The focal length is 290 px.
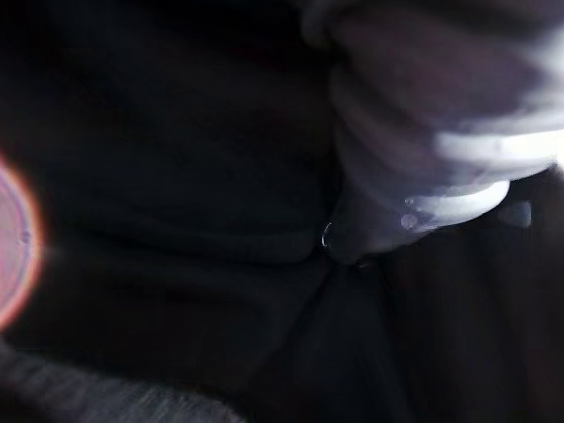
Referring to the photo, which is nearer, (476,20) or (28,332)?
(476,20)

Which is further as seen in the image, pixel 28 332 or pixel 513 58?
pixel 28 332

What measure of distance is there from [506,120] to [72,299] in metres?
0.130

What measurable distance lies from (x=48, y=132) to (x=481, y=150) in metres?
0.119

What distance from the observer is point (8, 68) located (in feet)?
0.295

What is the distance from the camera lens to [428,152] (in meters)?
0.073

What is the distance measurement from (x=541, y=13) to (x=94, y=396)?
0.395 feet

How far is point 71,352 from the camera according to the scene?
0.307ft

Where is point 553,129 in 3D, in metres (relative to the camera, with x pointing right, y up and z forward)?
(0.062, 0.019, 0.066)

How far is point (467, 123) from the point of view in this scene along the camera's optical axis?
0.219 feet

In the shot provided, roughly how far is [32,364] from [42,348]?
1.04 inches

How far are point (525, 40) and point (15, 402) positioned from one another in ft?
0.419

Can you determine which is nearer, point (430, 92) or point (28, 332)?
point (430, 92)

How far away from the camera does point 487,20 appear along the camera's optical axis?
0.051m

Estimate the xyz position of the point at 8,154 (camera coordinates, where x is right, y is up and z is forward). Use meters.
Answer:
(-0.081, 0.017, 0.093)

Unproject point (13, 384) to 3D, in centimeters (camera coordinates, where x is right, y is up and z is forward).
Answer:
(-6.2, -4.0, 6.9)

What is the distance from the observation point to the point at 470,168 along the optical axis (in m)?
0.073

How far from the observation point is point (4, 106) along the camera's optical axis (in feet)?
0.296

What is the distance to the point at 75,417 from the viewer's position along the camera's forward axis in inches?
2.71

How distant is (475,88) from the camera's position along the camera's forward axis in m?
0.060
